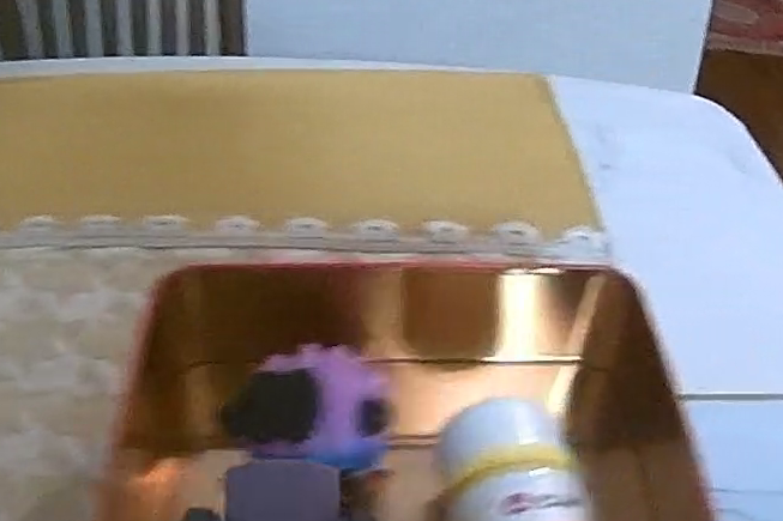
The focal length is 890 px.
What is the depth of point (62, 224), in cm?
45.5
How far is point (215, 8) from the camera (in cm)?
111.0
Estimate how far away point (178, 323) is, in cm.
33.7
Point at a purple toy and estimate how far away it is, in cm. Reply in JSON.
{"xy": [313, 404], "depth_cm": 28.9}
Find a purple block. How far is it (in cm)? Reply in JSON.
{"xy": [279, 507], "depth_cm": 13.4}
